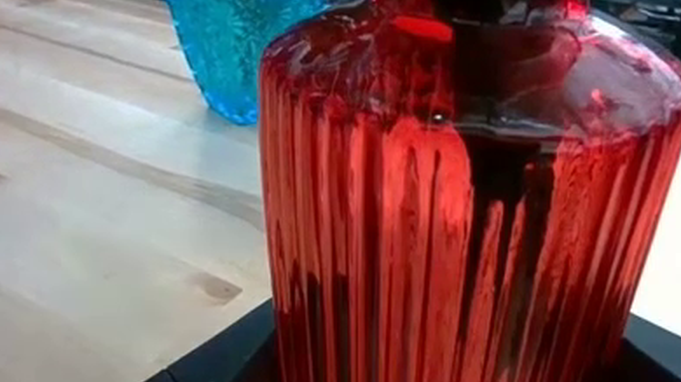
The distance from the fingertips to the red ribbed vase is 2 inches.
